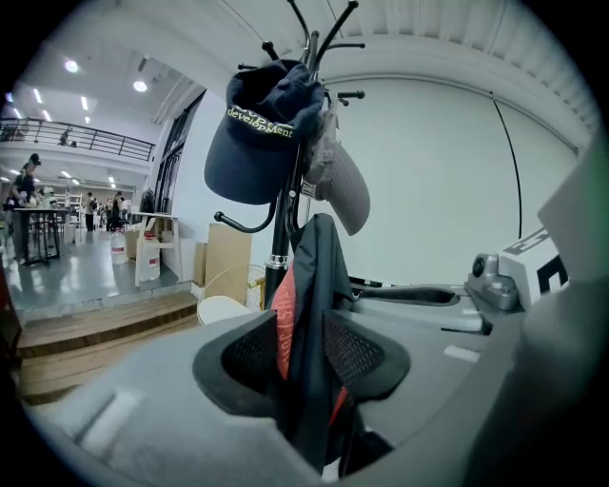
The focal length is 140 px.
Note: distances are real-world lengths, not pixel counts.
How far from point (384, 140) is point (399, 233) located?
2.342 feet

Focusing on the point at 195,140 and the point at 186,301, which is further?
the point at 195,140

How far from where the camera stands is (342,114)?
987mm

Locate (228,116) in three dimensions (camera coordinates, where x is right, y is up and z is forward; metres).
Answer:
(-0.090, 0.149, 0.128)

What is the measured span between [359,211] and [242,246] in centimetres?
111.9

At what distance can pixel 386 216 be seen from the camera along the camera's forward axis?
883mm

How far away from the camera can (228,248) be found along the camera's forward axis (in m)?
1.198

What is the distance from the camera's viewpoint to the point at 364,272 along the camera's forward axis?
92.7cm

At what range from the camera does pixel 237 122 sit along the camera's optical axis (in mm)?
130

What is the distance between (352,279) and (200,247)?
1.548 metres

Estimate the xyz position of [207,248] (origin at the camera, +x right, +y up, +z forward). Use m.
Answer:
(-0.991, -0.081, 1.323)

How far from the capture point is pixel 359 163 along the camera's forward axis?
95.5 centimetres

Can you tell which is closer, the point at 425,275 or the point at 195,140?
the point at 425,275

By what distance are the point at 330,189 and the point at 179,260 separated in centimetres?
179.8

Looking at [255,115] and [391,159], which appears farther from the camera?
[391,159]

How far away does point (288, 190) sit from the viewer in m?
0.231

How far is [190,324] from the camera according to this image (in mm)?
970
